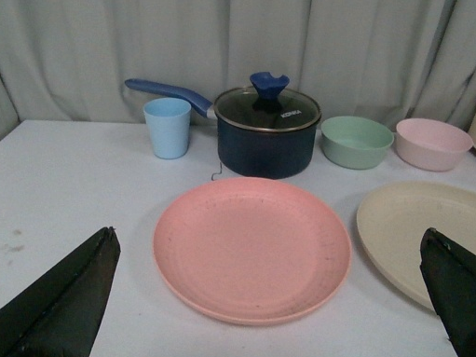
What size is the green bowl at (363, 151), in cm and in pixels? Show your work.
True size: about 11.3 cm
Edge pixels: (321, 142), (392, 142)
Apparent size = 392 - 321 = 71 px
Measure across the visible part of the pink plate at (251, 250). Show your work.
True size: about 22.1 cm
Edge pixels: (154, 251), (350, 251)
Apparent size = 350 - 154 = 196 px
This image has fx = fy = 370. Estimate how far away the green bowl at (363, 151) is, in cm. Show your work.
Distance = focal length * true size / apparent size = 370 * 11.3 / 71 = 58.9 cm
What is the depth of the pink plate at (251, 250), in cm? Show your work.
Distance = focal length * true size / apparent size = 370 * 22.1 / 196 = 41.7 cm
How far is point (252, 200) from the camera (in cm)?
52.3
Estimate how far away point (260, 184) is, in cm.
53.0
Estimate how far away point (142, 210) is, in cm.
51.3
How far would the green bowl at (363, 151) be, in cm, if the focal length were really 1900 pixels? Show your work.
Distance = focal length * true size / apparent size = 1900 * 11.3 / 71 = 302.4 cm
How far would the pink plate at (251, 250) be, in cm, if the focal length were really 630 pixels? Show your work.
Distance = focal length * true size / apparent size = 630 * 22.1 / 196 = 71.0 cm
